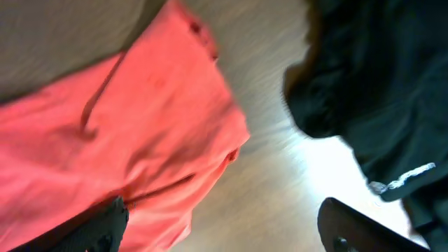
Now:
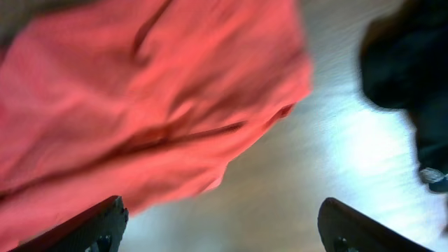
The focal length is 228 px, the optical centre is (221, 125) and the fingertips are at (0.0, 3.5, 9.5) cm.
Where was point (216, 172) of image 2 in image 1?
[182, 223]
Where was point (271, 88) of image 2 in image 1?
[212, 139]
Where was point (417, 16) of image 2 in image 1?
[320, 61]
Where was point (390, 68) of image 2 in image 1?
[311, 105]
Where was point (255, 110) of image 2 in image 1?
[203, 161]
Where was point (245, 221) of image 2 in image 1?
out of view
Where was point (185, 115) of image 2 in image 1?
[140, 175]
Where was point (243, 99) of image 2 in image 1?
[189, 152]
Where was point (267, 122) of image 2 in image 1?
[217, 167]
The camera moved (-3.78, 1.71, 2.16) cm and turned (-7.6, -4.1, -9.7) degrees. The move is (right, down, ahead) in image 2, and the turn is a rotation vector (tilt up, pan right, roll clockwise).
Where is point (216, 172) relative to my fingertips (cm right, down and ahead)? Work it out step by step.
Match in image 1: (182, 223)
Lens distortion: small
Without the rotation = (182, 223) rotated by (7.6, 4.1, 9.7) degrees = (187, 182)
Shift in x = 187 - 216 = -29 px
Pixels from centre = 187 - 221 = -34 px
Depth = (focal length × move right - pixels from centre × move ahead) / shift = (228 × (-3.78) - (-34) × 2.16) / (-29) = (-861.84 - (-73.44)) / (-29) = -788.4 / (-29) = 27.2 cm
Right of the camera = (x - centre x) × depth / focal length = (216 - 221) × 27.2 / 228 = -0.6 cm
Down from the camera = (y - centre y) × depth / focal length = (172 - 125) × 27.2 / 228 = 5.6 cm
Offset = (right, down, depth) - fingertips = (-0.6, 5.6, 27.2) - (0.0, 3.5, 9.5) = (-0.6, 2.1, 17.7) cm
Between the fingers? no
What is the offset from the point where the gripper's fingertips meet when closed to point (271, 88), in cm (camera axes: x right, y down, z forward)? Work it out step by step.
Match in image 1: (212, 139)
Lens distortion: small
Without the rotation = (212, 139) rotated by (7.6, 4.1, 9.7) degrees = (229, 109)
Shift in x = 229 - 271 = -42 px
Pixels from centre = 229 - 221 = 8 px
Depth = (focal length × move right - pixels from centre × move ahead) / shift = (228 × (-3.78) - 8 × 2.16) / (-42) = (-861.84 - 17.28) / (-42) = -879.12 / (-42) = 20.9 cm
Right of the camera = (x - centre x) × depth / focal length = (271 - 221) × 20.9 / 228 = 4.6 cm
Down from the camera = (y - centre y) × depth / focal length = (88 - 125) × 20.9 / 228 = -3.4 cm
Offset = (right, down, depth) - fingertips = (4.6, -3.4, 20.9) - (0.0, 3.5, 9.5) = (4.6, -6.9, 11.4) cm
Between the fingers? no
